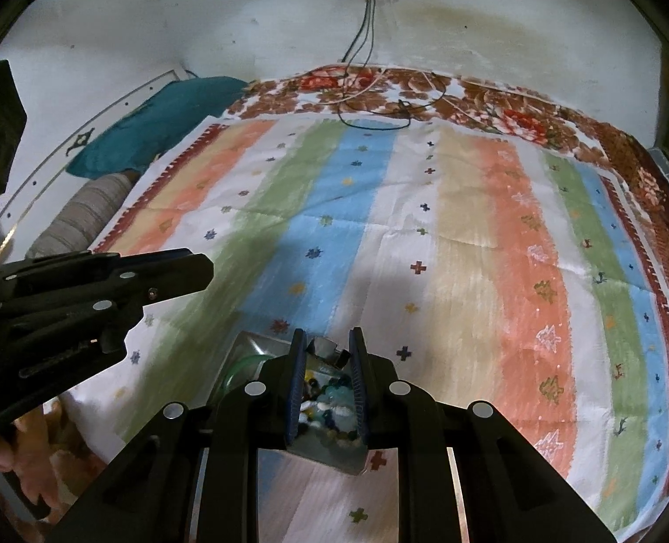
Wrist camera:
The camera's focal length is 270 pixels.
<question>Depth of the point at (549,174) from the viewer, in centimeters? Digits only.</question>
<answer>44.4</answer>
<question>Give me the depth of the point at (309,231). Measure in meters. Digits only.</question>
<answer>0.399</answer>
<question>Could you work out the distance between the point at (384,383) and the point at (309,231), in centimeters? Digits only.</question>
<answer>33.4</answer>
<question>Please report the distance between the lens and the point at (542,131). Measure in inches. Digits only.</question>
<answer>21.0</answer>
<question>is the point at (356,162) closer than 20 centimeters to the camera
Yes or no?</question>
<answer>No.</answer>
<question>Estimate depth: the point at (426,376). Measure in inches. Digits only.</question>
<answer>9.9</answer>
